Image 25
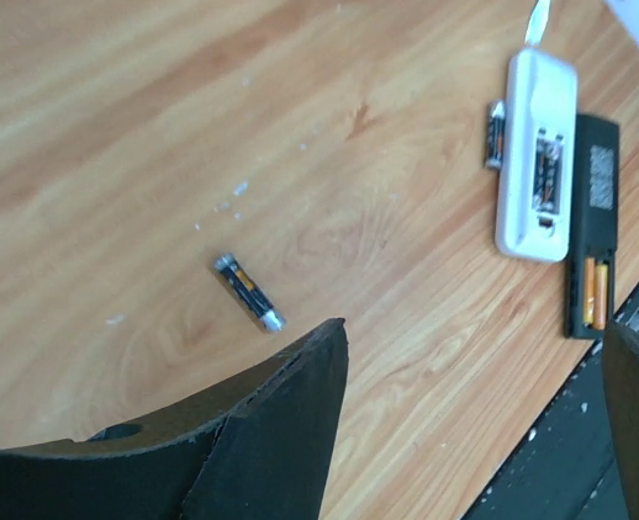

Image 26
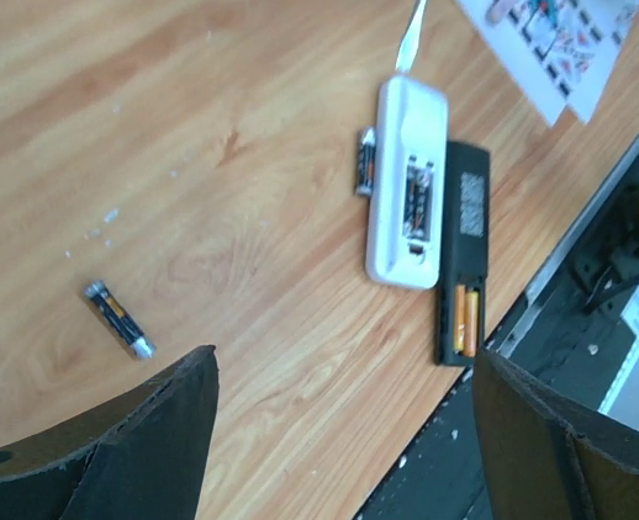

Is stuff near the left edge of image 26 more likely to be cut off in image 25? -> no
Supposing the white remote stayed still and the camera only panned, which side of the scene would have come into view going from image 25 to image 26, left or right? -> right
